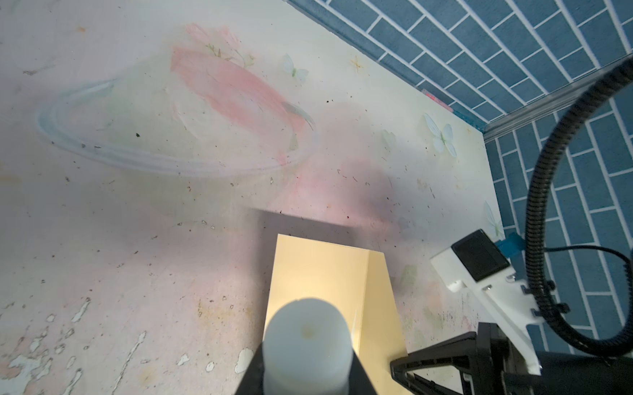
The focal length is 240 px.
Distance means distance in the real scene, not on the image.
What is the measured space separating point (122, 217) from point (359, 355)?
254mm

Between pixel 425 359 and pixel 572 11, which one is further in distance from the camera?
pixel 572 11

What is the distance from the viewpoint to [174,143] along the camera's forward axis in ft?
0.781

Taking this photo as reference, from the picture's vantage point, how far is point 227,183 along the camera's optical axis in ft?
0.842

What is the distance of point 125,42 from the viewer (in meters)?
0.240

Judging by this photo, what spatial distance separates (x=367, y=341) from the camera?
248 mm

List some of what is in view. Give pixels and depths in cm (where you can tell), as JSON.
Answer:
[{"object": "envelope", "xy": [321, 270], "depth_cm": 25.0}, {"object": "white glue stick", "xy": [307, 346]}]

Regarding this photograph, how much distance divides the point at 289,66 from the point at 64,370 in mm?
378

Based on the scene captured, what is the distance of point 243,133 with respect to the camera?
0.934 ft

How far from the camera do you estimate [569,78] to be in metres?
0.586

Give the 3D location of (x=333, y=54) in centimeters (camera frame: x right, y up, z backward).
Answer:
(2.6, 22.3, -42.3)

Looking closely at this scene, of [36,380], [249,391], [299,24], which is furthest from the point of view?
[299,24]

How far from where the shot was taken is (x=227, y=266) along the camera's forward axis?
0.233 meters

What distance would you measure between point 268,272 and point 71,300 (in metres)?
0.156

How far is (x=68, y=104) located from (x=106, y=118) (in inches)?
1.05

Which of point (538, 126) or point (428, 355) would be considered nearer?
point (428, 355)

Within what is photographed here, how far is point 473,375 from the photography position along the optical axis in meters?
0.185

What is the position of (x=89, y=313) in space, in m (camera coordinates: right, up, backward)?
(-0.171, -0.081, -0.168)
